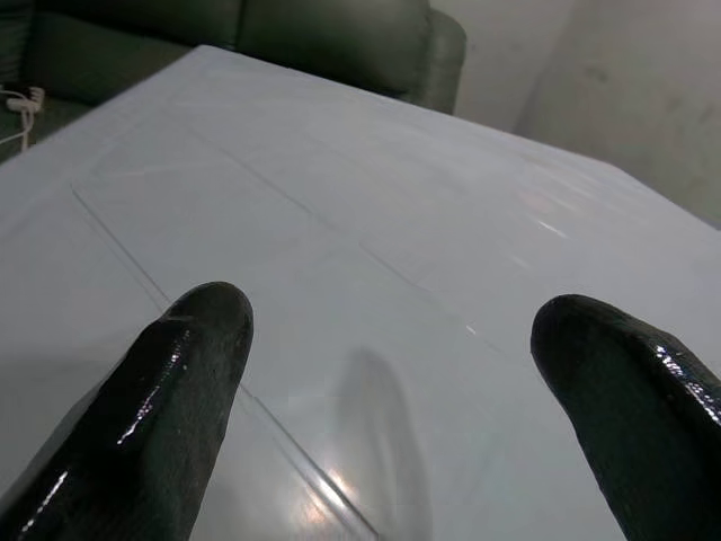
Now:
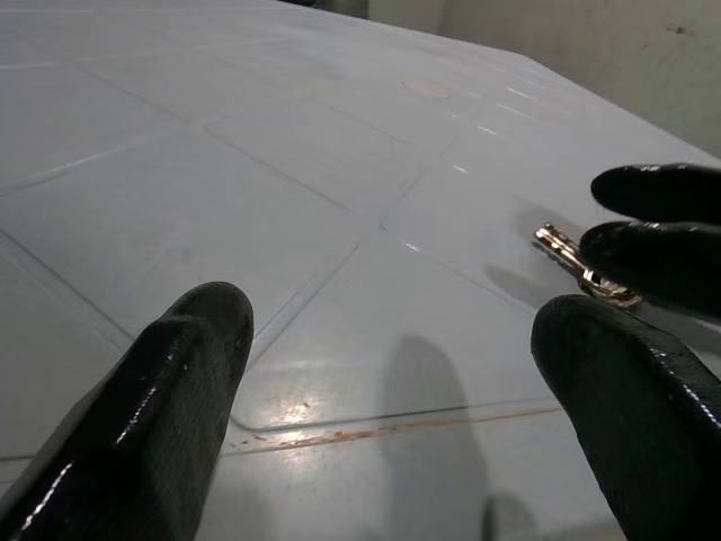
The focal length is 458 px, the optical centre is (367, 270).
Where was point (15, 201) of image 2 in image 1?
hidden
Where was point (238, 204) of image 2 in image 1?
[385, 326]
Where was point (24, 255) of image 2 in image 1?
hidden
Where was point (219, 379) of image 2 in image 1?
on the gripper
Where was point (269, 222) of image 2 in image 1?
[416, 349]
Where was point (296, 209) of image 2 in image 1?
[437, 335]
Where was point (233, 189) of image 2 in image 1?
[379, 308]
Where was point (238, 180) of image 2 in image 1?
[382, 298]
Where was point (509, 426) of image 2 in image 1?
out of view
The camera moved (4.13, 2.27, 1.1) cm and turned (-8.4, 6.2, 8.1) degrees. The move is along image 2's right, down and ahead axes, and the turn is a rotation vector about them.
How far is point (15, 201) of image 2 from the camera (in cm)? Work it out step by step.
In image 1: hidden, so can't triangulate
Depth ~ 15.4 cm
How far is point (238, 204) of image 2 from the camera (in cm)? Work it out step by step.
In image 1: (385, 326)
Lens distortion: small
Corrected for the turn = (385, 326) rotated by (8.4, -6.2, -8.1) degrees = (338, 259)
Parallax in x = 338 - 238 = 100 px
Pixels from centre = 338 - 367 = -29 px
Depth = (focal length * move right - pixels from centre * move ahead) / parallax = (458 * 4.13 - (-29) * 1.1) / 100 = (1891.54 - (-31.9)) / 100 = 1923.44 / 100 = 19.2 cm
